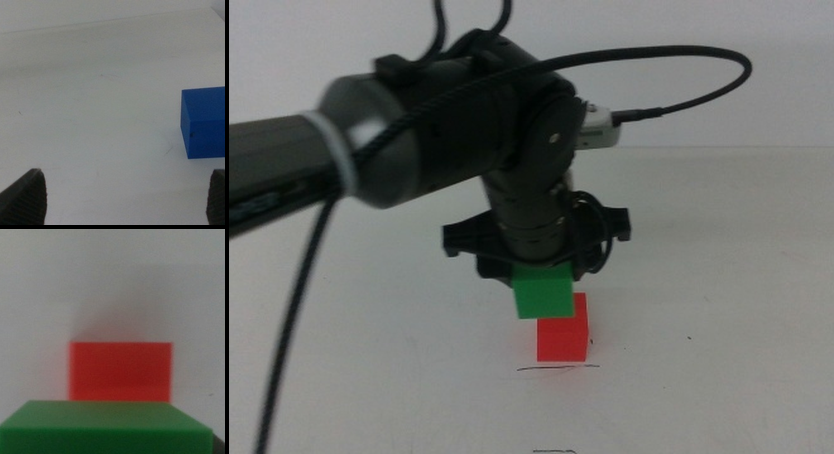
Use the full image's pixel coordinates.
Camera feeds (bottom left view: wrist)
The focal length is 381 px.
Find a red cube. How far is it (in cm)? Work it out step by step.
Pixel: (121, 371)
Edges: (69, 370), (171, 372)
Span in the image = sqrt((171 - 69)^2 + (372 - 370)^2) = 102 px
Actual span ≈ 5.6 cm
Distance = focal length * actual span / span in the image = 381 * 5.6 / 102 = 20.9 cm
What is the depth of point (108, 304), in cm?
23.1
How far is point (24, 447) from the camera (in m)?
0.096
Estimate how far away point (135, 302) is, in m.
0.233
